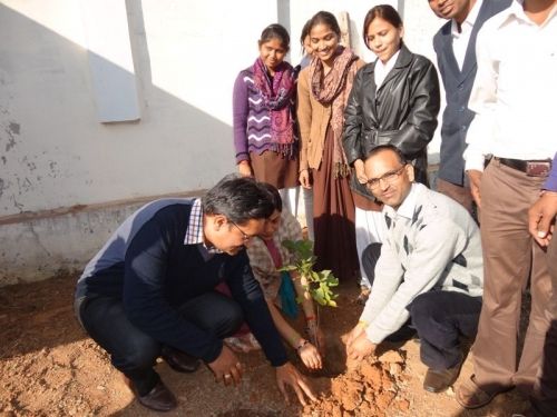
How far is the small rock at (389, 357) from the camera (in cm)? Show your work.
Endpoints: (377, 358), (404, 359)
Actual span ≈ 15.5 cm
Span in pixels = sqrt((404 - 377)^2 + (359 - 358)^2) = 27 px
Focal length ≈ 450 px
Distance = focal length * actual span / span in pixels = 450 * 15.5 / 27 = 258.3 cm
